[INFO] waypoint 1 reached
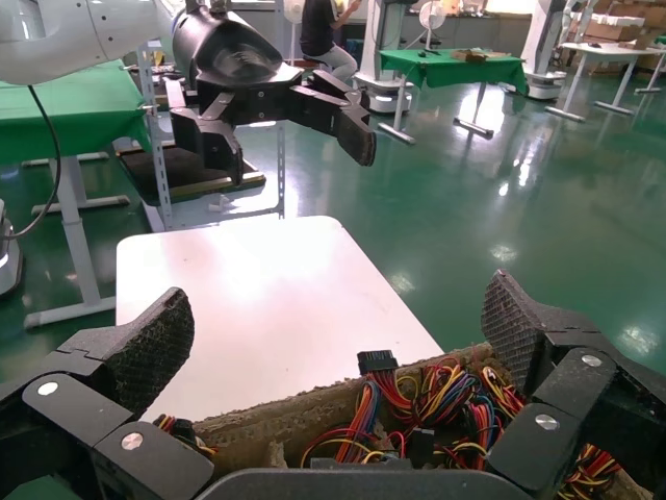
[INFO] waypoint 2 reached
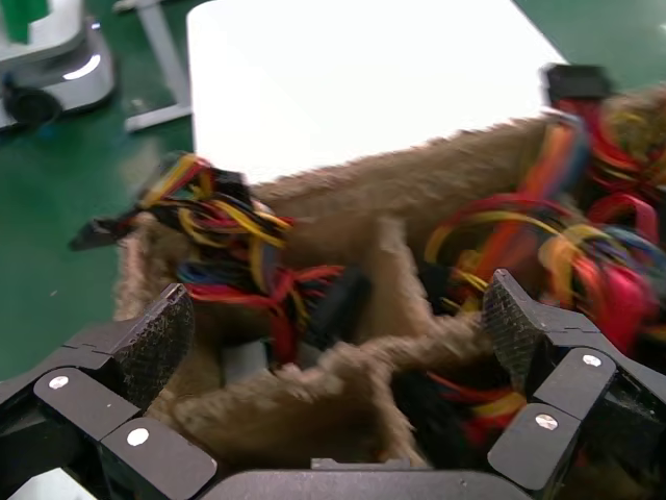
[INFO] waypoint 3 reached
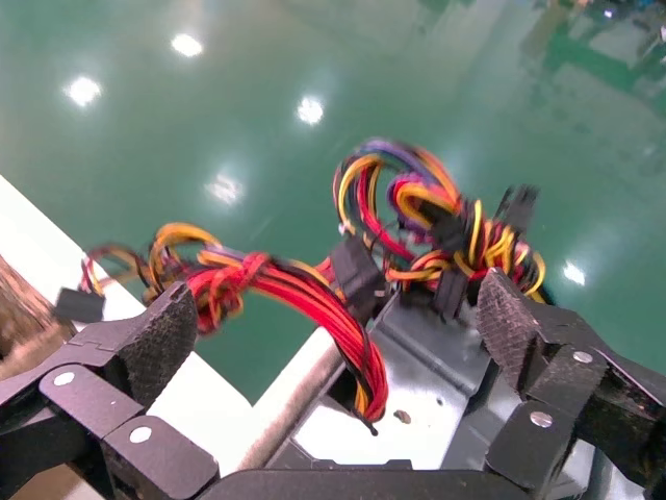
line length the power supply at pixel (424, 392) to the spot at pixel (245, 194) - 138 centimeters
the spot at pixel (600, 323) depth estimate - 180 centimeters
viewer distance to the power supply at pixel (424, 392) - 24 centimeters
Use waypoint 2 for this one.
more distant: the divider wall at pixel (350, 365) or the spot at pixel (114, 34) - The spot at pixel (114, 34)
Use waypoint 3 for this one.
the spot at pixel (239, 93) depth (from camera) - 187 centimeters
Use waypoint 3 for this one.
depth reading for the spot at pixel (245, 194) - 155 centimeters
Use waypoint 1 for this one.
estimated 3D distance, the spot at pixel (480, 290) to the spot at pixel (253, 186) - 110 centimeters
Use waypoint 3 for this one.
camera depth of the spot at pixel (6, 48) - 164 centimeters
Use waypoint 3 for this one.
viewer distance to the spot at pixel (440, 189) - 23 centimeters
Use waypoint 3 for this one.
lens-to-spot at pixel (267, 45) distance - 215 centimeters
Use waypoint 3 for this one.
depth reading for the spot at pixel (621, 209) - 231 centimeters
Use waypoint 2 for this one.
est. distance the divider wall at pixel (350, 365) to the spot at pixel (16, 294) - 154 centimeters
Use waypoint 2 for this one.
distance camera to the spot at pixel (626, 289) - 19 centimeters
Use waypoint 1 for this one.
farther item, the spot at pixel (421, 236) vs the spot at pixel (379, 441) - The spot at pixel (421, 236)
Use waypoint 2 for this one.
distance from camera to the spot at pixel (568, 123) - 23 centimeters
